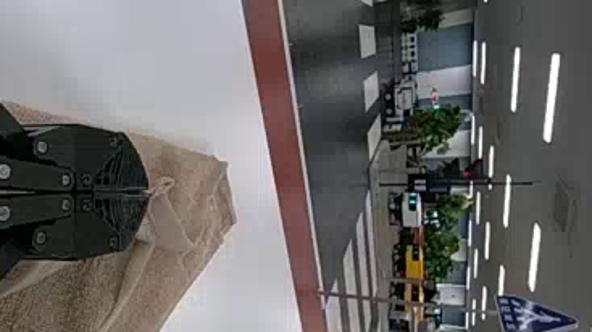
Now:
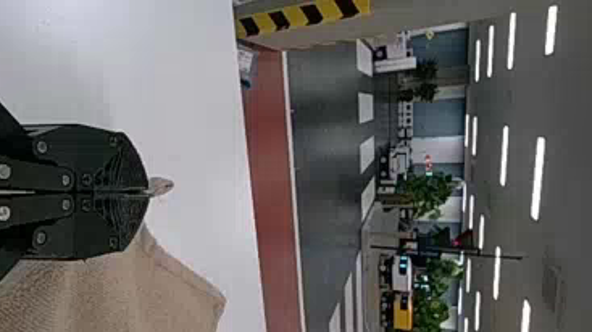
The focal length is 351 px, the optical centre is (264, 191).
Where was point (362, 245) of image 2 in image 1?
[370, 184]
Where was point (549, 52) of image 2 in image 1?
out of view
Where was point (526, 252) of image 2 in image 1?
[538, 177]
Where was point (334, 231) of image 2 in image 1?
[342, 170]
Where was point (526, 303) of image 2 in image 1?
[537, 227]
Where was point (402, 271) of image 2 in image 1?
[412, 207]
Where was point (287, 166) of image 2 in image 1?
[290, 104]
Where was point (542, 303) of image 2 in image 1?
[553, 225]
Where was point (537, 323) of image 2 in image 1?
[548, 244]
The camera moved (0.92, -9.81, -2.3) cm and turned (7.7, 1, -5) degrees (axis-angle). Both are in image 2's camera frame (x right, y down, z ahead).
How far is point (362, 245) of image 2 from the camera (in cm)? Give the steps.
Same point in image 1: (370, 184)
Lens distortion: small
Corrected for the turn = (370, 184) rotated by (-7.7, -1, 5) degrees = (362, 240)
Parallax in y = 240 - 245 = -5 px, too small to triangulate
Depth ≈ 650.7 cm
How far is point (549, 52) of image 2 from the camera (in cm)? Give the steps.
Same point in image 1: out of view, so can't triangulate
Depth ≈ 483.8 cm
